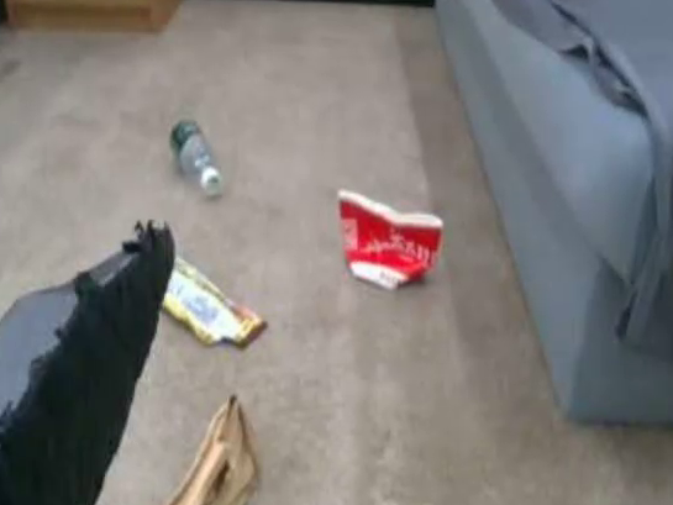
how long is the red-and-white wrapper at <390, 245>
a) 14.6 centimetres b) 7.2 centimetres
a
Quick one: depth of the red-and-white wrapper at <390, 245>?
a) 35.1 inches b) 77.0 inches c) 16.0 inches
a
